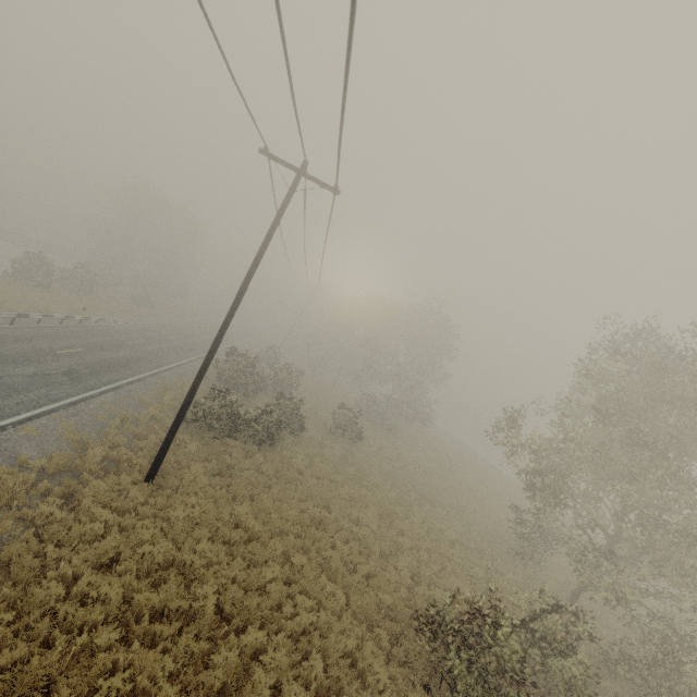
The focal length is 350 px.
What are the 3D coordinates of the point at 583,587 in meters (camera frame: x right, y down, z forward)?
(10.82, 11.02, 16.06)

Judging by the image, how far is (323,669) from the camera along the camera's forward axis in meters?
8.60

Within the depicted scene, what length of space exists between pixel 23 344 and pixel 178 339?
17037 mm

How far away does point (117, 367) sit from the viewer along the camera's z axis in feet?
67.2

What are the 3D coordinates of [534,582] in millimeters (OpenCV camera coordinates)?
(9674, 12170, 18156)

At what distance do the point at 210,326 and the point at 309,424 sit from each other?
3385 cm

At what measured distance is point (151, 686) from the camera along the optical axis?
21.3 feet

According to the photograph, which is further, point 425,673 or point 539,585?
point 539,585

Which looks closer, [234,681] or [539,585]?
[234,681]

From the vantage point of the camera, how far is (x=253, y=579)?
9.78 metres

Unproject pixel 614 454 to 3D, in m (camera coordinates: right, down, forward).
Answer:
(10.26, 4.09, 13.43)

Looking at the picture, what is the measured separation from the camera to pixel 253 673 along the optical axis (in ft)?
25.0

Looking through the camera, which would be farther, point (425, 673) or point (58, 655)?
point (425, 673)

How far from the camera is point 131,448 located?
13.8m

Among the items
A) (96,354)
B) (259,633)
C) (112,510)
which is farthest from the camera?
(96,354)

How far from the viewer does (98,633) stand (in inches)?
269

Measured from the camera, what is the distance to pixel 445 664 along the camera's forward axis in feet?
32.0

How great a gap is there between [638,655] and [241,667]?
47.0 ft

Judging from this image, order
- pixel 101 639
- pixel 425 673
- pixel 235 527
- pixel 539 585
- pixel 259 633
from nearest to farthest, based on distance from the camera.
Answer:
pixel 101 639, pixel 259 633, pixel 425 673, pixel 235 527, pixel 539 585

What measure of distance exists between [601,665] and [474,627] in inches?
359

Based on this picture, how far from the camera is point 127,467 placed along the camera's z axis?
11828 millimetres
